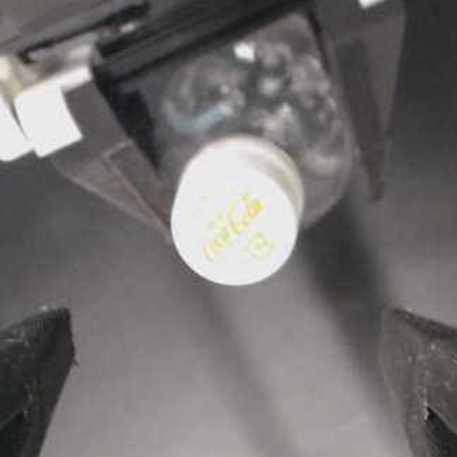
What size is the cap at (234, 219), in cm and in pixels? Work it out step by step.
True size ≈ 3.8 cm
Edge pixels: (219, 284), (255, 139)
Size in pixels = sqrt((255 - 219)^2 + (284 - 139)^2) = 149 px
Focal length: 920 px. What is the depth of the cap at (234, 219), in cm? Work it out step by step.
Distance = focal length * true size / size in pixels = 920 * 3.8 / 149 = 23.5 cm
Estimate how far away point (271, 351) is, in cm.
44.3
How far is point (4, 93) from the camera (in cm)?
28.5
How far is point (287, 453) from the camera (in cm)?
46.2
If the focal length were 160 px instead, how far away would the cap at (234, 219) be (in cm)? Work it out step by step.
Distance = focal length * true size / size in pixels = 160 * 3.8 / 149 = 4.1 cm
